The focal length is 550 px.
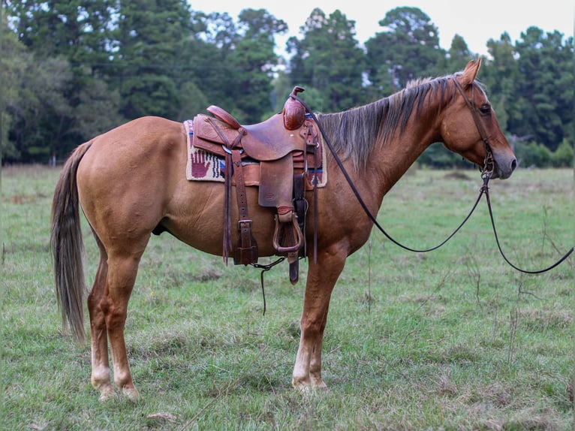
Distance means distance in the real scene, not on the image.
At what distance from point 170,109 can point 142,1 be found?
766 centimetres

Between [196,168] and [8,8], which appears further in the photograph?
[8,8]

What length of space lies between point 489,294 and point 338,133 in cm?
337

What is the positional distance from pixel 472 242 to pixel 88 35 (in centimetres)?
3135

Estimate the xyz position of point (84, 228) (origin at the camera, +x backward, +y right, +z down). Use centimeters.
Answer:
(-1045, -389, 25)

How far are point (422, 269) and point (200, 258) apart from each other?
127 inches

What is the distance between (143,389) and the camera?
3.97 m

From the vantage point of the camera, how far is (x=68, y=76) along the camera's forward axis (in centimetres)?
3155

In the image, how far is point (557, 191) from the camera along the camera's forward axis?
703 inches

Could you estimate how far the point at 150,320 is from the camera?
211 inches

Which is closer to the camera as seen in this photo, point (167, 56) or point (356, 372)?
point (356, 372)

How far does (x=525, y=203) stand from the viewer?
14.9m

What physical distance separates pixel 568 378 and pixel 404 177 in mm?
21352

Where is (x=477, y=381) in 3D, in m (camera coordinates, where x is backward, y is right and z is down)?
(-4.03, 1.41, 1.22)

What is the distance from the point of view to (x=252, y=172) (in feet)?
12.6

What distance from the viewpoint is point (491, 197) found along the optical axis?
54.5 ft

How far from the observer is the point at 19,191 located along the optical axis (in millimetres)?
14719

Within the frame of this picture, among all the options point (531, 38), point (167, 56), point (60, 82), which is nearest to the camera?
point (60, 82)

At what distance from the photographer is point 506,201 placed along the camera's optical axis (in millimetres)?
15461

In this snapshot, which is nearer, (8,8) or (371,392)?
(371,392)

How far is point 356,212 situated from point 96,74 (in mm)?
34723

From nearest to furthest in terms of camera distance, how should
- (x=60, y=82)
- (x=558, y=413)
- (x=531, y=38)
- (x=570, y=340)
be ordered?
(x=558, y=413) < (x=570, y=340) < (x=60, y=82) < (x=531, y=38)

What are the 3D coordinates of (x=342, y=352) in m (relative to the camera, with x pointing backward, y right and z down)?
(-4.75, 0.48, 1.19)
